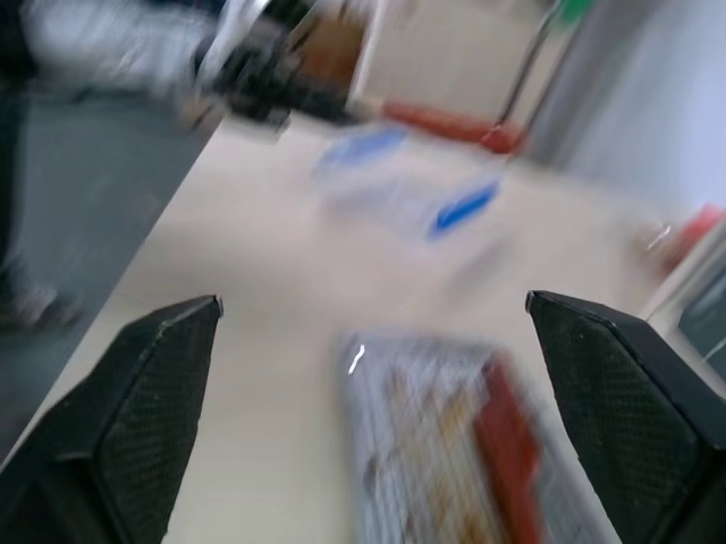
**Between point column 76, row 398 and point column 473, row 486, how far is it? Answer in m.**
0.246 m

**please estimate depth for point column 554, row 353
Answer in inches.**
3.6 in

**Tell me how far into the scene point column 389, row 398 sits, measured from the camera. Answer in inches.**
11.5 in

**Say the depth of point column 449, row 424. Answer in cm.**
28.7 cm

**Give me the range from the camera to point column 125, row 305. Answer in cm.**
30.1 cm

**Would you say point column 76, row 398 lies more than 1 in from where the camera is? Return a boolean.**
True

